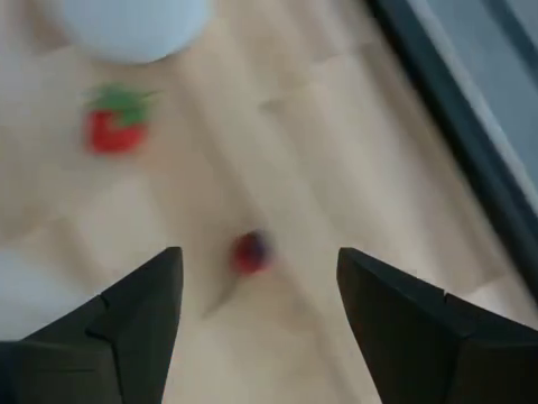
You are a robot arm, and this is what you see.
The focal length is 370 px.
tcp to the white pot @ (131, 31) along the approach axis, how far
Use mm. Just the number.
114

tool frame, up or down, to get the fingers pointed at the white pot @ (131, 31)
up

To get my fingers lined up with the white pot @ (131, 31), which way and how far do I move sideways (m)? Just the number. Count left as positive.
0.066

